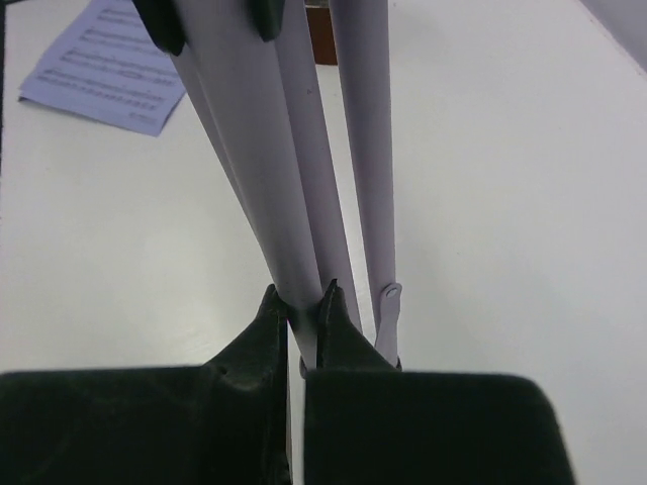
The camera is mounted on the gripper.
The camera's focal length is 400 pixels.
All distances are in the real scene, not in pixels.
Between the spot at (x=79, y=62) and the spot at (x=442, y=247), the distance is 500 millimeters.
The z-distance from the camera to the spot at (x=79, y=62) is 499 millimeters.
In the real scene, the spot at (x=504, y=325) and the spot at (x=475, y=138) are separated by 194 millimeters, point to point.
